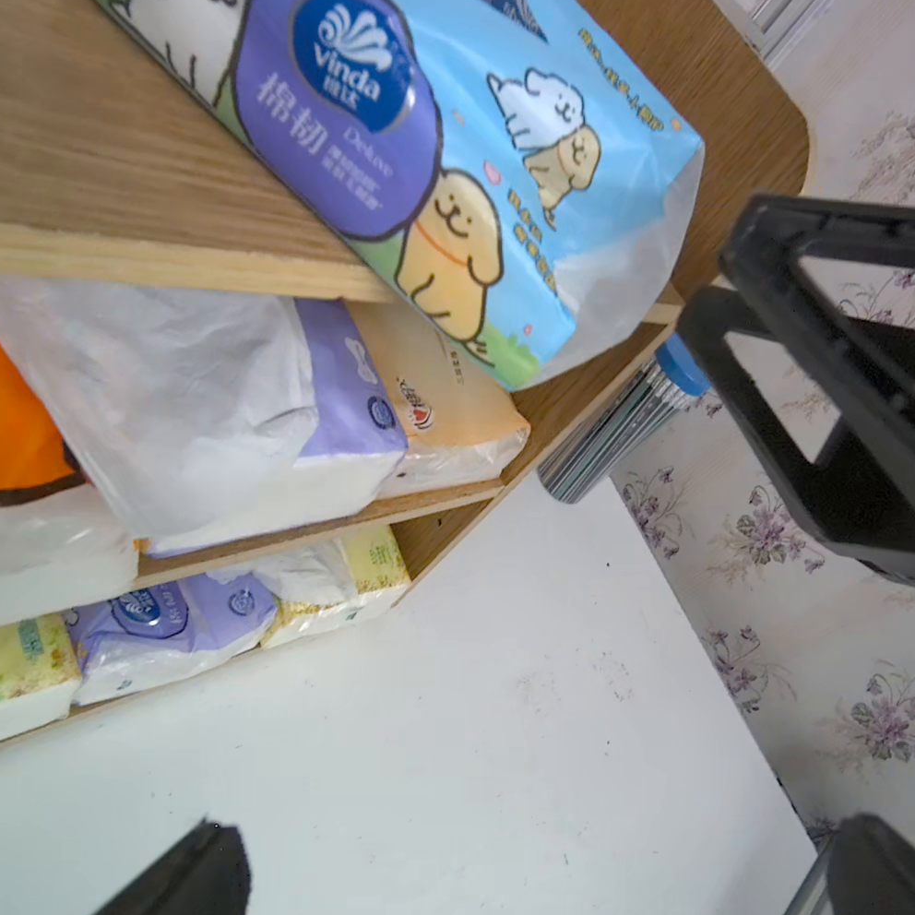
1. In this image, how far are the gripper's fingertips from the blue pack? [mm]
139mm
